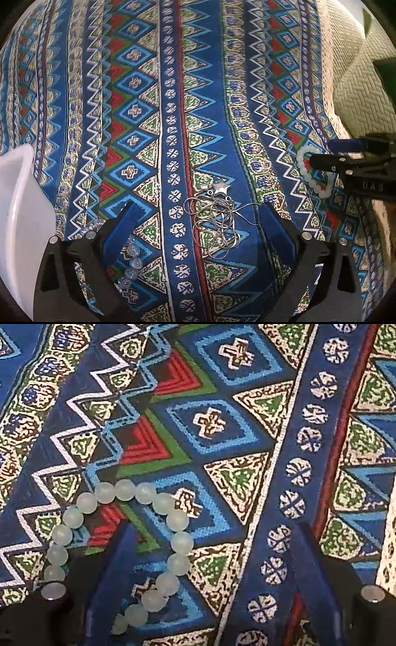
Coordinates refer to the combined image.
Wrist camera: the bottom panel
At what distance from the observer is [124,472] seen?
0.131 m

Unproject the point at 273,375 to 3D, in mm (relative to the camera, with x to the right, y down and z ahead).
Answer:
(34, -48, 138)

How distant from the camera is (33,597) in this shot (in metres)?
0.076

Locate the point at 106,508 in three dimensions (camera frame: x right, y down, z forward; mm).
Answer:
(-36, 10, 126)

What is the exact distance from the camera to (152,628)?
111 mm

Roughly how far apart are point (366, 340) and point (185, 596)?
0.130 meters

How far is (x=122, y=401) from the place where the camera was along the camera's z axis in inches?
5.60

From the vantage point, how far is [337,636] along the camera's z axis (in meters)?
0.070

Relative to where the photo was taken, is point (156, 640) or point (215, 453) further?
point (215, 453)

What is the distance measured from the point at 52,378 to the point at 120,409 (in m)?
0.042

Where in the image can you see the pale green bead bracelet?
(112,522)

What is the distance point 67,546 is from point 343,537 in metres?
0.107

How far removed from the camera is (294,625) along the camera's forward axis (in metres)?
0.109

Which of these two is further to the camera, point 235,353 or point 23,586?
point 235,353

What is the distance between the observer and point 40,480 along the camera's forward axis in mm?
131

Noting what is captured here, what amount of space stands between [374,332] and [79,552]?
0.154m

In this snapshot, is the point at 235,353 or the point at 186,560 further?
the point at 235,353

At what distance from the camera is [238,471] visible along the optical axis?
0.129m
